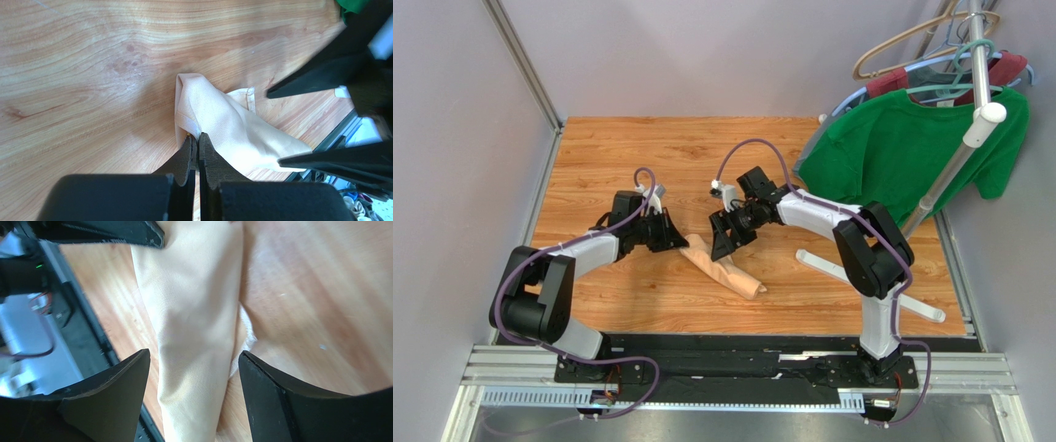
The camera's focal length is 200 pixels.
Please estimate the fingertips' distance from the napkin seen at (194, 313). 3.9 cm.
